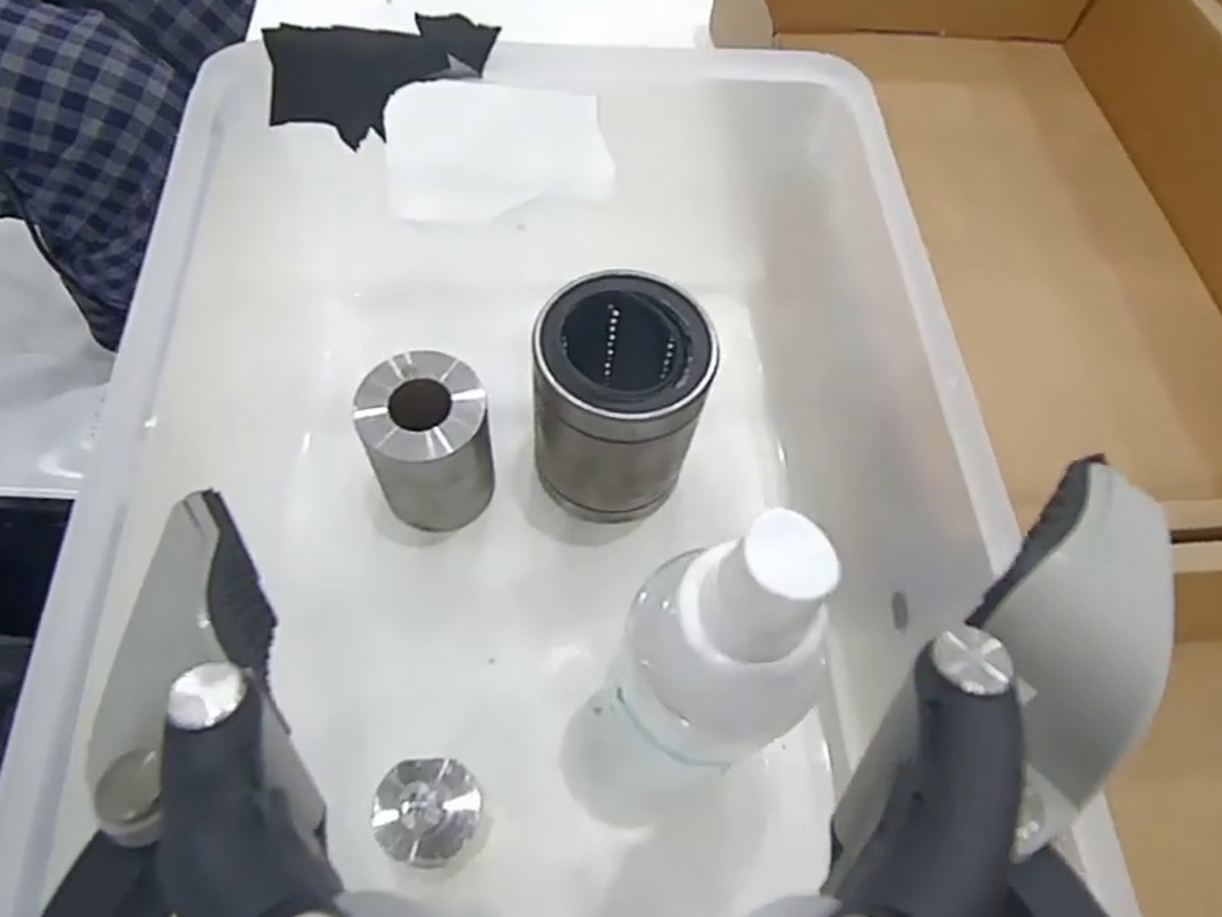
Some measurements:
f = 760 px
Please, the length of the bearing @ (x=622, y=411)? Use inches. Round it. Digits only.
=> 3
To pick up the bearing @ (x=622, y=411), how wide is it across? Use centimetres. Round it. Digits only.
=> 5
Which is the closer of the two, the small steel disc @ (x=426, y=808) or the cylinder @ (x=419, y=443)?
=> small steel disc
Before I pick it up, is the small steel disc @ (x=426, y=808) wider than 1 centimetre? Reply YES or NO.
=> YES.
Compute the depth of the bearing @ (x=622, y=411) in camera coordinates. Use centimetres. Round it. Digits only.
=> 20
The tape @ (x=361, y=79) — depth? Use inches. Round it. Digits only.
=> 9
